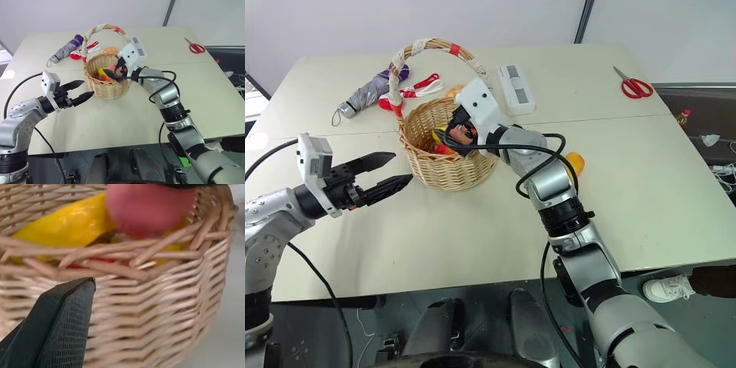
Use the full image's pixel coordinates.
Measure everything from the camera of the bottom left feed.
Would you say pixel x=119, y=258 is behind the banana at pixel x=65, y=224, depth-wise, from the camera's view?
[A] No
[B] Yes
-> [A] No
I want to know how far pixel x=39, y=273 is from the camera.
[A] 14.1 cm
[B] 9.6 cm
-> [A] 14.1 cm
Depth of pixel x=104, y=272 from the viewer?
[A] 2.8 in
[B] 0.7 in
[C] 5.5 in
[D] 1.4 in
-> [C] 5.5 in
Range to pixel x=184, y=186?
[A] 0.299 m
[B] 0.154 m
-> [B] 0.154 m
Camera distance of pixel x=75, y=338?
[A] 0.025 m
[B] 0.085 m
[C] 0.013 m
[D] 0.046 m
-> [B] 0.085 m
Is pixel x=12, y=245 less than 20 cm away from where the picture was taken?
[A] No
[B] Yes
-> [B] Yes
